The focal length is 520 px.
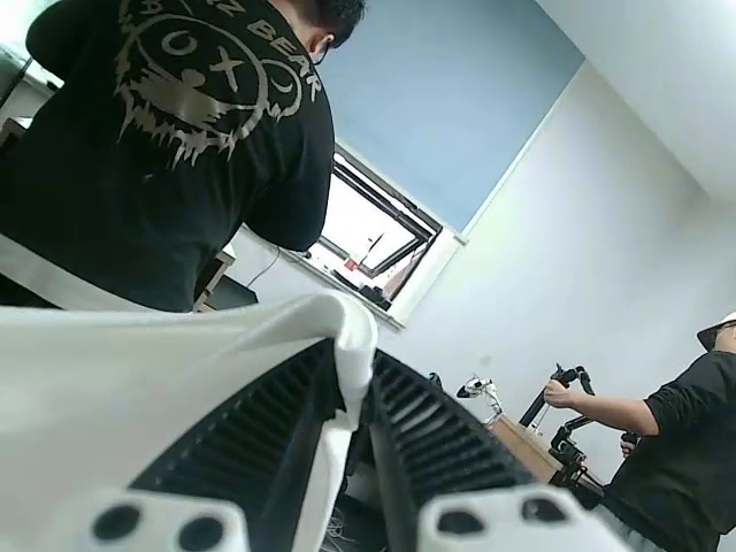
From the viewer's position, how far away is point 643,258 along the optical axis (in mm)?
2888

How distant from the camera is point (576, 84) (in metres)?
2.60

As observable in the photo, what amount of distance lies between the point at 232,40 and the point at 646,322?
9.612 feet

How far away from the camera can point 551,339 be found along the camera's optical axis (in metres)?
2.85

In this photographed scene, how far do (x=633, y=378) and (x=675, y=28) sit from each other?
183.6cm

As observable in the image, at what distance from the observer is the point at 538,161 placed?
8.637 ft

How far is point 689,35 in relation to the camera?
2181mm

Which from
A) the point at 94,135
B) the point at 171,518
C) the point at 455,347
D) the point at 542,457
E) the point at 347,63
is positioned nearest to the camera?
the point at 171,518

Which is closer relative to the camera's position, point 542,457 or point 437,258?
point 542,457

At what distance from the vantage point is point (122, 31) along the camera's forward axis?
60.0 cm

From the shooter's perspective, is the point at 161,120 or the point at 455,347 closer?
the point at 161,120

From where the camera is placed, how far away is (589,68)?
260.4cm

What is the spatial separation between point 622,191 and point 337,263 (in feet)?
5.19

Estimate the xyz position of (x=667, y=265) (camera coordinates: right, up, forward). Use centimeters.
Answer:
(161.7, 6.4, 292.6)

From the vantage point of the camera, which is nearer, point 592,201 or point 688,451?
point 688,451

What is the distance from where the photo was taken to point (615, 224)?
110.80 inches

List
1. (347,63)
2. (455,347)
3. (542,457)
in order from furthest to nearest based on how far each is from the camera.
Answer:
1. (455,347)
2. (347,63)
3. (542,457)

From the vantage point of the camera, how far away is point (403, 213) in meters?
2.50

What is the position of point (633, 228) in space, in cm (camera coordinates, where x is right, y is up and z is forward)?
(138.4, 26.3, 284.3)

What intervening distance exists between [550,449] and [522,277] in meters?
1.12

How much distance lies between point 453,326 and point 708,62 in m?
1.64

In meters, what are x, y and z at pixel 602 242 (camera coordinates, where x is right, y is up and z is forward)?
(1.203, 0.186, 2.813)

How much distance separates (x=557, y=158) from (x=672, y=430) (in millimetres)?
1653
